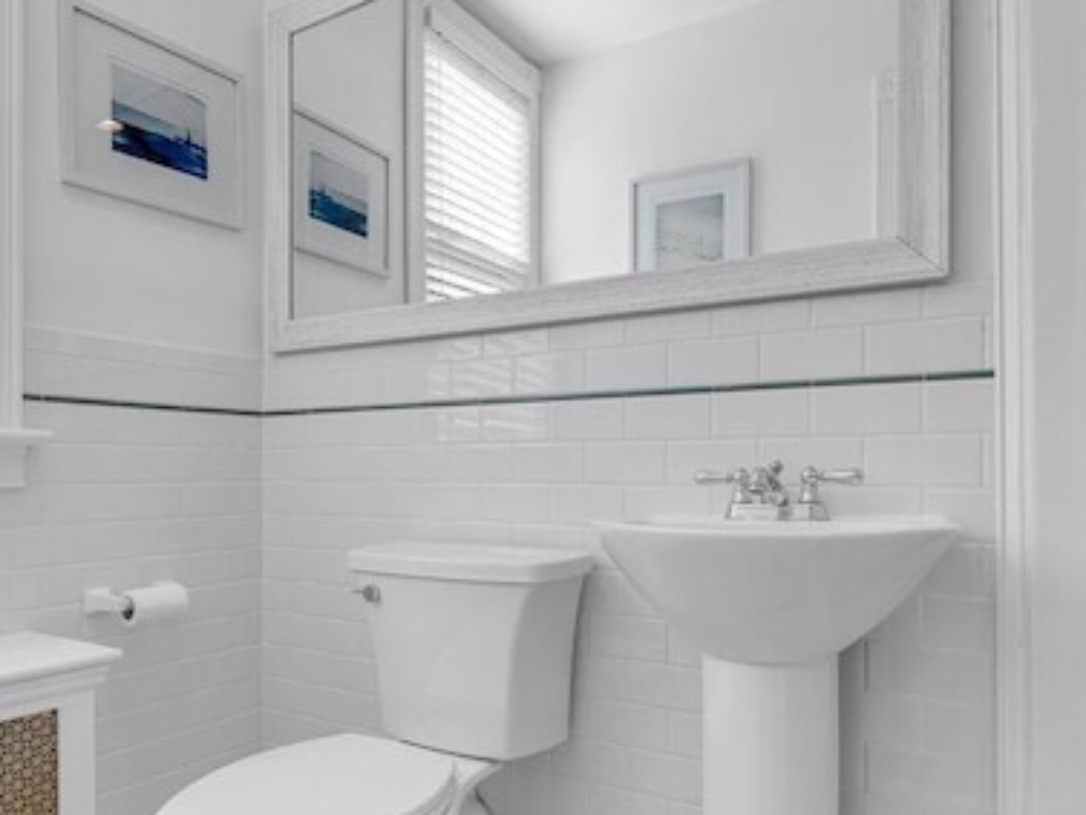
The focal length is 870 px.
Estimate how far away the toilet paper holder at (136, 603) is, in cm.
174.4
